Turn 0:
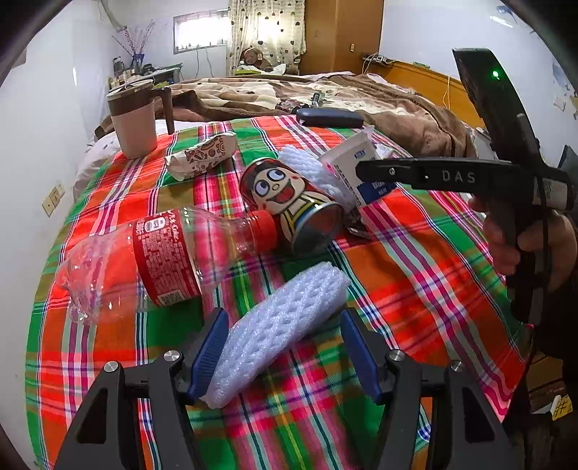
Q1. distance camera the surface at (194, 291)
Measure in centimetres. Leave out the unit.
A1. 12.2

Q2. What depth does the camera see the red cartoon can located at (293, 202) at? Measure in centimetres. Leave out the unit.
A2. 14.8

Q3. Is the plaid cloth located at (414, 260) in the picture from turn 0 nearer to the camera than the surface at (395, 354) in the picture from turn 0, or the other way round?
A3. surface at (395, 354) in the picture from turn 0

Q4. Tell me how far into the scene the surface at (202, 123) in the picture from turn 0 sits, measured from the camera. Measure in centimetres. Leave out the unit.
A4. 59.3

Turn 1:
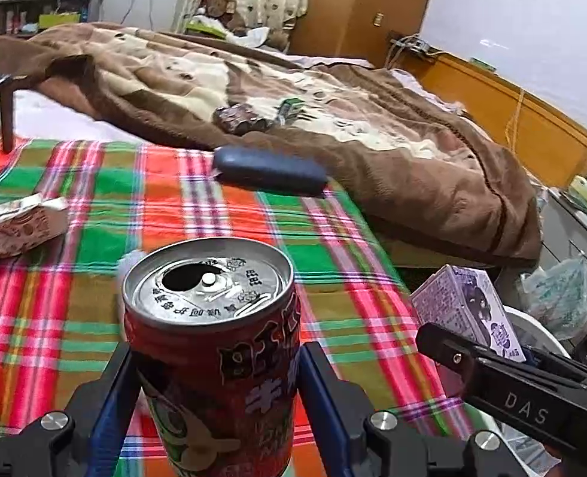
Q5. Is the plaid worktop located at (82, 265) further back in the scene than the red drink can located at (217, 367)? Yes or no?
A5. Yes

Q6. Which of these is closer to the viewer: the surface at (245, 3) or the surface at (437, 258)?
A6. surface at (437, 258)

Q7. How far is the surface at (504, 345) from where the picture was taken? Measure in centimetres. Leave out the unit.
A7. 18.3

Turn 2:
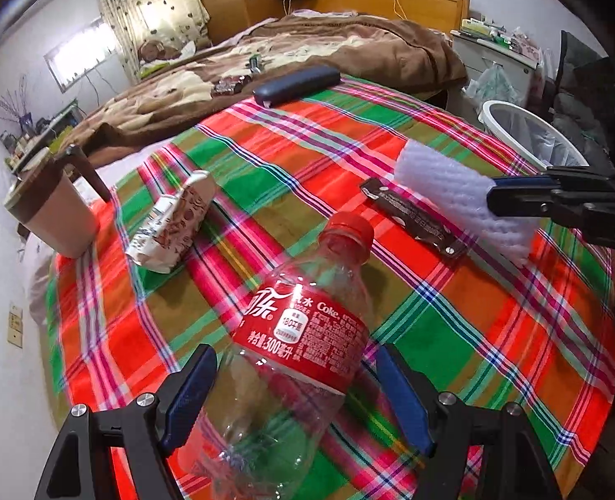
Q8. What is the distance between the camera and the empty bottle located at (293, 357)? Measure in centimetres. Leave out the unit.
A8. 8.8

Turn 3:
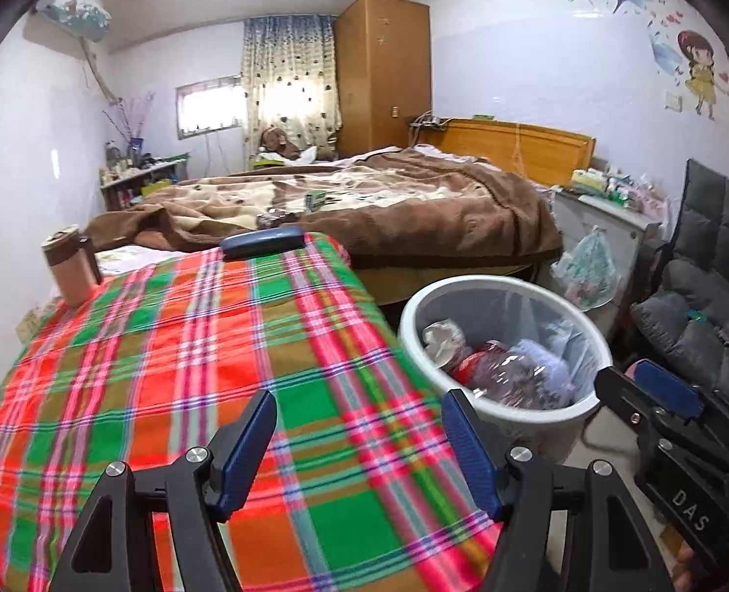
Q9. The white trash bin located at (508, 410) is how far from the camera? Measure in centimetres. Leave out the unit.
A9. 20.0

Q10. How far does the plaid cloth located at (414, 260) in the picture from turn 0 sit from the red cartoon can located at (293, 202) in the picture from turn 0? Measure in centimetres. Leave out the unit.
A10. 12.2

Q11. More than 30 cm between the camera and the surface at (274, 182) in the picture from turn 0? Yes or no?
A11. No

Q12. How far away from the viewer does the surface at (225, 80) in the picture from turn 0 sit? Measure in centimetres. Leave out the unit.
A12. 116.3

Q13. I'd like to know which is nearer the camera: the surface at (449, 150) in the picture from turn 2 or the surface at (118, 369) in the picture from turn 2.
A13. surface at (118, 369) in the picture from turn 2

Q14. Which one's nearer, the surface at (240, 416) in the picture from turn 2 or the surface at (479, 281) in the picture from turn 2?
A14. surface at (240, 416) in the picture from turn 2

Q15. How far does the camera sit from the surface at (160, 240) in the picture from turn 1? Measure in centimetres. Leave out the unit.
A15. 30.0

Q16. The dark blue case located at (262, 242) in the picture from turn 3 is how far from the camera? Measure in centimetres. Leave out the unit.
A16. 47.3

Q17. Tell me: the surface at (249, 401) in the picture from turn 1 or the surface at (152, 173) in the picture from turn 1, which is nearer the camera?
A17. surface at (249, 401) in the picture from turn 1

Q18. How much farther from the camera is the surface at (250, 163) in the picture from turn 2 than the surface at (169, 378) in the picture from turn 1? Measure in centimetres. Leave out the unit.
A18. 15.7

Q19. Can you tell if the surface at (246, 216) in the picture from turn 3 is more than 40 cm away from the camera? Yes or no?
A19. Yes

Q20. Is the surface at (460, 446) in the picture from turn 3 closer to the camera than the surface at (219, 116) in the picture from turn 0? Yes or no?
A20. Yes

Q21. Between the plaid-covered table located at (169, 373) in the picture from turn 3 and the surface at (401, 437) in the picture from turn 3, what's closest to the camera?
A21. surface at (401, 437) in the picture from turn 3

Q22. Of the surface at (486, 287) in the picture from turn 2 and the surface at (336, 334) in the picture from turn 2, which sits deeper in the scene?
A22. surface at (486, 287) in the picture from turn 2

